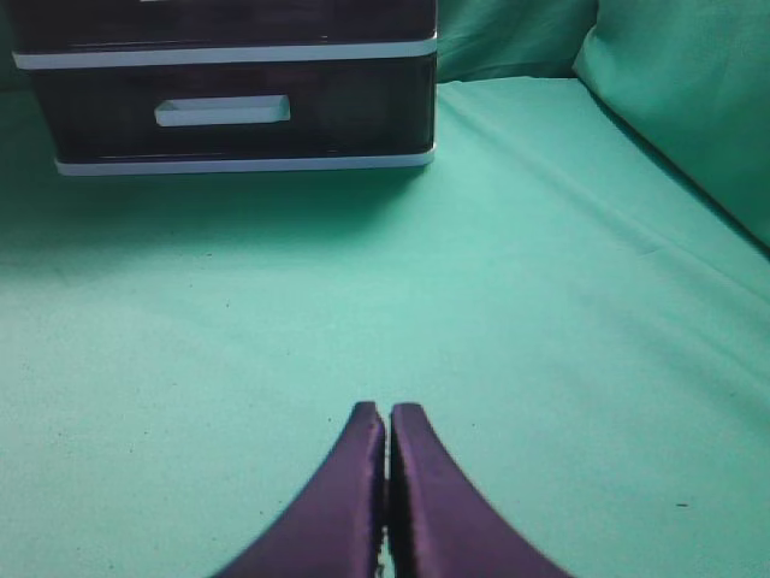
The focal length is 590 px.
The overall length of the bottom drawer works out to 33 cm.
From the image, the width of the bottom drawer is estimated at 9 cm.
